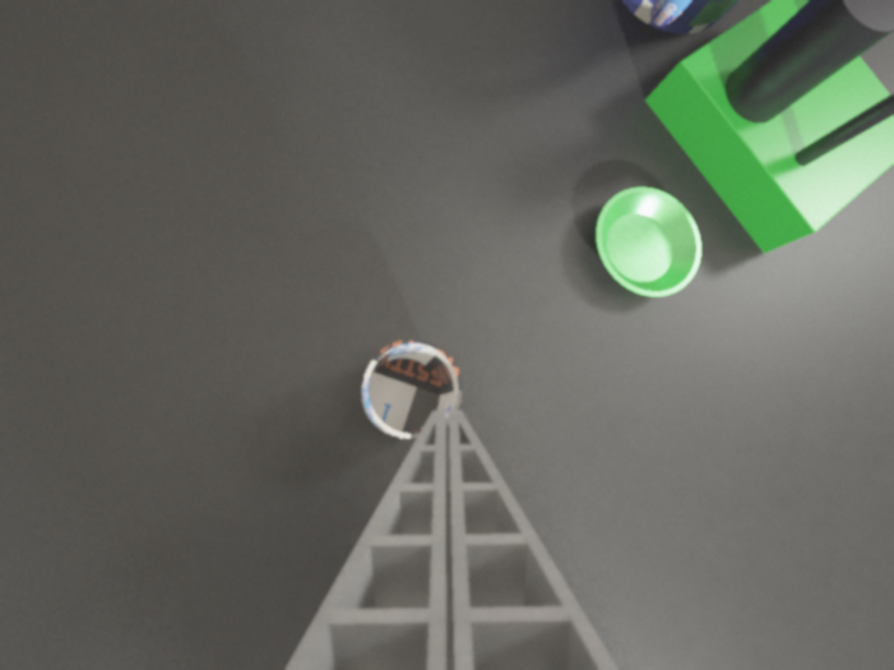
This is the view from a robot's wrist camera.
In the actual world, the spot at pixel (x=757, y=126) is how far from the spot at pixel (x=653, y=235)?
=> 6.4 cm
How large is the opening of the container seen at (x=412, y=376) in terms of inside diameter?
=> 3.2 cm
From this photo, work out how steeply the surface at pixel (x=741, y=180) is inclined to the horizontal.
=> 90 deg
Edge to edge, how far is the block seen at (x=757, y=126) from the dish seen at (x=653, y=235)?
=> 3.0 cm
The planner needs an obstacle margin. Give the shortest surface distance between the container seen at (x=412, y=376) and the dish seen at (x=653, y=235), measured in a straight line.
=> 8.7 cm
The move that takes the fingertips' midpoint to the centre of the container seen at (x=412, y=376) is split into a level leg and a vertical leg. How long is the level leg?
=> 1.4 cm
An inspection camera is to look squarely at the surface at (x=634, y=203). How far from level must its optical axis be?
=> 40 deg
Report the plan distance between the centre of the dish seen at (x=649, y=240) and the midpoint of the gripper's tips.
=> 13.4 cm
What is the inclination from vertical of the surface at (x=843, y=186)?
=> 90 deg
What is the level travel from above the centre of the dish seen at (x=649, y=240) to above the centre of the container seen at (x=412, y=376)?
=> 12.9 cm
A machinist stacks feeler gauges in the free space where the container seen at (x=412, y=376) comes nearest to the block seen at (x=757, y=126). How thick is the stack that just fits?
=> 16.7 cm
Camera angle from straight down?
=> 15 deg
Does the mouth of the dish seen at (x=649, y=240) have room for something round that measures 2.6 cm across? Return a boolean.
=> true
